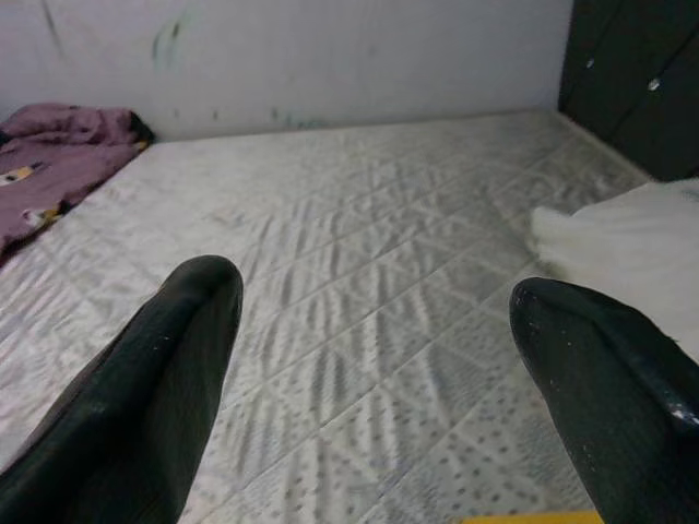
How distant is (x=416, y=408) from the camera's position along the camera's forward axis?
49.9 centimetres

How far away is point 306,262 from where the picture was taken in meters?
0.76

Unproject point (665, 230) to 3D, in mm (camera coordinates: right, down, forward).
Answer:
(360, -35, 504)

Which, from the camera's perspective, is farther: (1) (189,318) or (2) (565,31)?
(2) (565,31)

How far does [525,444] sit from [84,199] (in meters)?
1.09

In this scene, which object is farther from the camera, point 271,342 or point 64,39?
point 64,39

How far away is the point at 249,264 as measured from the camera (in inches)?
30.31

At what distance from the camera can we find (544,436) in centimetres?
46.1

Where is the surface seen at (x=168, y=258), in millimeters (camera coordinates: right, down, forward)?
(-343, -6, 813)

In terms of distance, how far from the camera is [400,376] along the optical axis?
0.54 metres

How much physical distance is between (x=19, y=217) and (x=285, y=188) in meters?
0.58

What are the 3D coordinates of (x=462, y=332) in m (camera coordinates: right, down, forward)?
(0.146, 0.096, 0.593)

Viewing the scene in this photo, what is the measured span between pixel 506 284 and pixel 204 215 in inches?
24.63

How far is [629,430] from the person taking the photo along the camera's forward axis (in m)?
0.06

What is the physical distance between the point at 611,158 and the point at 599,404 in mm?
1091

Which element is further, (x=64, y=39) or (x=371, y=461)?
(x=64, y=39)

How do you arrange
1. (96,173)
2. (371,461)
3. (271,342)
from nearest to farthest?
(371,461)
(271,342)
(96,173)

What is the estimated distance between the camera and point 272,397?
531mm

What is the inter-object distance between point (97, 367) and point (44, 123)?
5.169 feet

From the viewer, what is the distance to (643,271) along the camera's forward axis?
19.11 inches

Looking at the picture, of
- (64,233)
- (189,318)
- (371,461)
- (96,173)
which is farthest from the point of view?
(96,173)

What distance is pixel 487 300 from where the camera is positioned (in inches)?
25.24

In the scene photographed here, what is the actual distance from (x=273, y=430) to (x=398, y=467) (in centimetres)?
14.5
